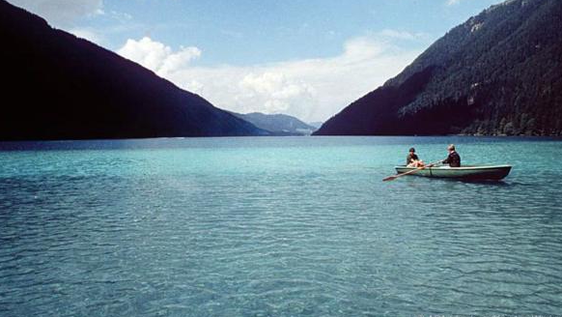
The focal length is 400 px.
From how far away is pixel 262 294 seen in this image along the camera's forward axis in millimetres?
9094

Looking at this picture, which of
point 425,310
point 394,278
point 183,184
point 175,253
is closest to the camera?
point 425,310

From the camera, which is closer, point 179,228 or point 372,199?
point 179,228

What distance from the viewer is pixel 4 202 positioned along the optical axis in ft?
72.5

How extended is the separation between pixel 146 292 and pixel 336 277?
4.55 meters

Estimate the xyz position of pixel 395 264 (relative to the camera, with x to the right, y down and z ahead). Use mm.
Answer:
(3109, 2876, 10971)

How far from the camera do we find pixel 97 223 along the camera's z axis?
16548 millimetres

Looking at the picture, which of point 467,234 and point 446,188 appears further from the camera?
point 446,188

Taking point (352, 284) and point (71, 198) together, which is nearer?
point (352, 284)

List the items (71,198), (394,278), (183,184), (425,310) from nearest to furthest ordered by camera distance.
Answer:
1. (425,310)
2. (394,278)
3. (71,198)
4. (183,184)

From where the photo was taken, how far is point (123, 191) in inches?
1034

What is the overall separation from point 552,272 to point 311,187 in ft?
60.4

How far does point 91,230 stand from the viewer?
1533cm

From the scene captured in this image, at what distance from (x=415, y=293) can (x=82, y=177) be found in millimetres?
33898

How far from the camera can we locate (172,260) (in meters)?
11.5

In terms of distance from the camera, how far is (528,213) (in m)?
17.6

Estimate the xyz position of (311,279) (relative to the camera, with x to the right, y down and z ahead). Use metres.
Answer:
(0.75, 2.98, 9.90)

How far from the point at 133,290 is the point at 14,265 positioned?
4.45 metres

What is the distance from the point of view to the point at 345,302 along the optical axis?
8568 millimetres

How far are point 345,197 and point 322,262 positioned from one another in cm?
1186

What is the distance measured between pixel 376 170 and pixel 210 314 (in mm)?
33950

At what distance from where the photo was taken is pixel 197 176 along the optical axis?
118ft

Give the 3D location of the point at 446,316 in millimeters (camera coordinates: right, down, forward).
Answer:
(3216, 3069, 7851)
